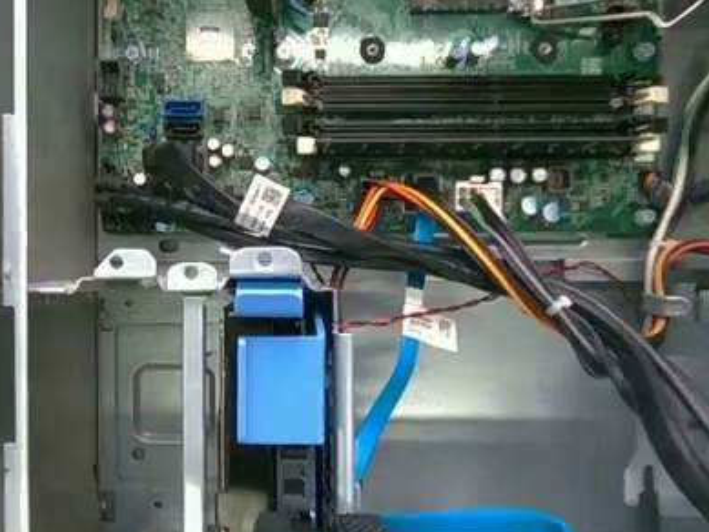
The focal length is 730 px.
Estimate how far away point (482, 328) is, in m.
0.332
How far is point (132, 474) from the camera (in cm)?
33.1
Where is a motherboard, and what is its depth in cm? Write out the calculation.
Location: (319, 28)
Opposite edges: (102, 30), (657, 30)
Size in pixels = 657 − 102 = 555 px
Actual size ≈ 24.0 cm
Distance from the camera = focal length × actual size / size in pixels = 730 × 24.0 / 555 = 31.6 cm
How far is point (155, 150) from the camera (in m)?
0.274
